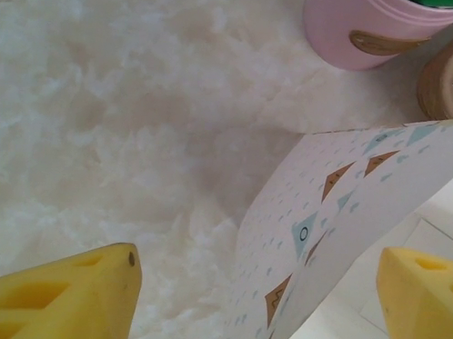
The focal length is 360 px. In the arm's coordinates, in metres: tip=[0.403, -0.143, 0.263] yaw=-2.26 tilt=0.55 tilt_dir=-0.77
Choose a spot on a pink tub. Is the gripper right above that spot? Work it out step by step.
Pink tub: pixel (358, 23)
Where the gripper would land: (246, 192)
Error right in the image ≈ 0.074 m
Error up in the image ≈ 0.123 m
Image right, in the arm's axes = (cos(yaw), sin(yaw)) = (cos(-2.26), sin(-2.26)) = (-0.636, -0.772)
Image up, in the arm's axes = (-sin(yaw), cos(yaw)) = (0.772, -0.636)
Move = error right * image right + error up * image up = 0.074 * (-0.636, -0.772) + 0.123 * (0.772, -0.636) = (0.048, -0.135) m
Target = tip + move = (0.403, -0.143) + (0.048, -0.135) = (0.451, -0.278) m
Distance to move = sqrt(0.048^2 + (-0.135)^2) = 0.143 m
Lined up (within 0.02 m)? 0.143 >= 0.02, so no
